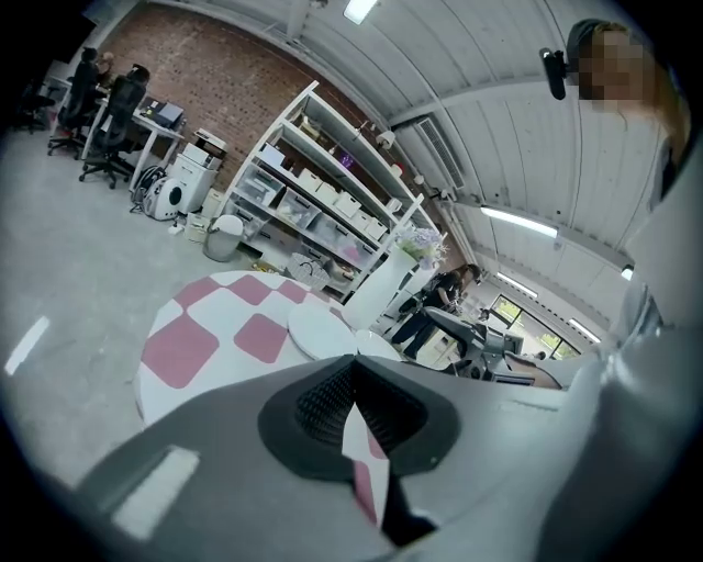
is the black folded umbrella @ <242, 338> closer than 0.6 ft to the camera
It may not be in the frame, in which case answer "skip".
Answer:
skip
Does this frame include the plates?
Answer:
Yes
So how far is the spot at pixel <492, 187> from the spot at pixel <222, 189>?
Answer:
~12.9 ft
